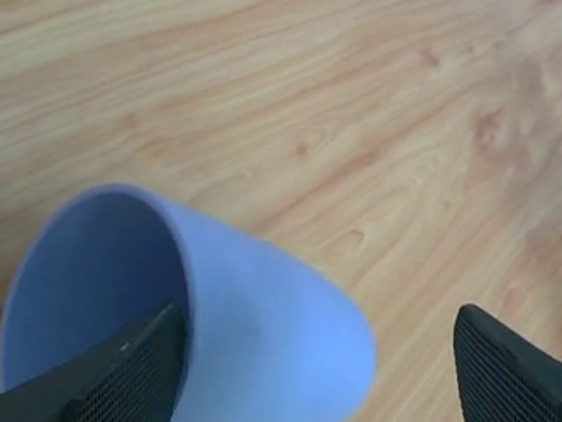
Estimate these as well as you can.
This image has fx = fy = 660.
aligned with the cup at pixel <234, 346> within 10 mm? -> no
